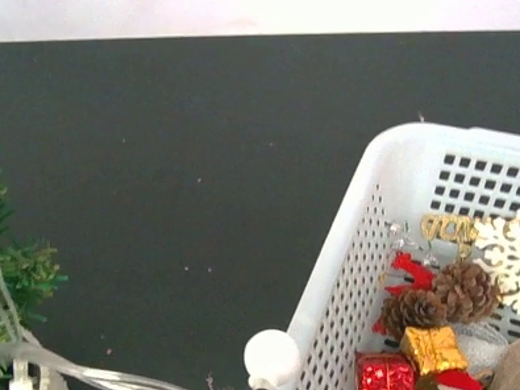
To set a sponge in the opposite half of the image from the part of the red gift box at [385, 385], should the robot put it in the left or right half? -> left
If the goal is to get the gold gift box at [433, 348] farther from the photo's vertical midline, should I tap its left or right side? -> left
